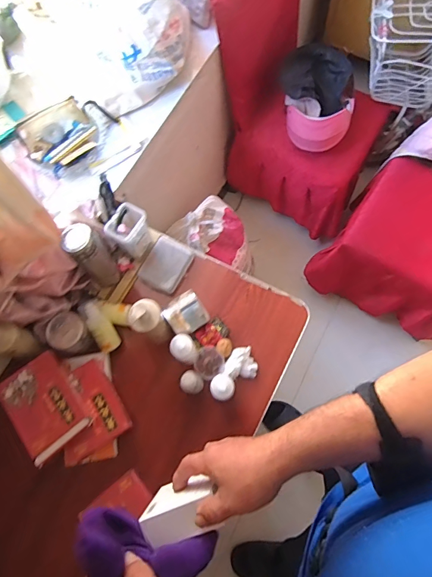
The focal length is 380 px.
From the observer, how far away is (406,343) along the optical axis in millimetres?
1525

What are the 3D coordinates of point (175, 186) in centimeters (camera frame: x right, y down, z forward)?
(-13.2, -33.6, 125.5)

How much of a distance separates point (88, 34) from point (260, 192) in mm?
908

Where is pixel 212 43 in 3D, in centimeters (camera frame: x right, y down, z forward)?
(-1.1, -72.0, 112.3)

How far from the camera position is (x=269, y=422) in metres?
1.430

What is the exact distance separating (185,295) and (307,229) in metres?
1.029

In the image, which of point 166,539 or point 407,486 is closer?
point 407,486

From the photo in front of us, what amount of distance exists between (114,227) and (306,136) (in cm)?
79.2

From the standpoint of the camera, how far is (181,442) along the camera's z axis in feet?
2.600

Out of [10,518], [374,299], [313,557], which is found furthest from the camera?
[374,299]

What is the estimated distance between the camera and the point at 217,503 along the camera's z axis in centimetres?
39.5

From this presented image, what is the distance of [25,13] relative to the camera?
1174mm

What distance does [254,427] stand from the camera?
774mm

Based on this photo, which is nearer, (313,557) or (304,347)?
(313,557)

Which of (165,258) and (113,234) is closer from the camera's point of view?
(113,234)

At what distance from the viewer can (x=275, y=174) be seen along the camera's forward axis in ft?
5.097

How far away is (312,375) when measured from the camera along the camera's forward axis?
1574 millimetres

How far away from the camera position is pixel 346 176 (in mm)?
1415

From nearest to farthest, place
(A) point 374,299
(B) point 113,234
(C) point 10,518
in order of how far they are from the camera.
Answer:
1. (B) point 113,234
2. (C) point 10,518
3. (A) point 374,299

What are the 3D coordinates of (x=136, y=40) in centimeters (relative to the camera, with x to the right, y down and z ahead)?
(-18.3, -57.0, 87.7)

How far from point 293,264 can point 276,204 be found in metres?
0.283

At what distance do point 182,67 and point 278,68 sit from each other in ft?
1.464

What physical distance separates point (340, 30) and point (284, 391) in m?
1.687
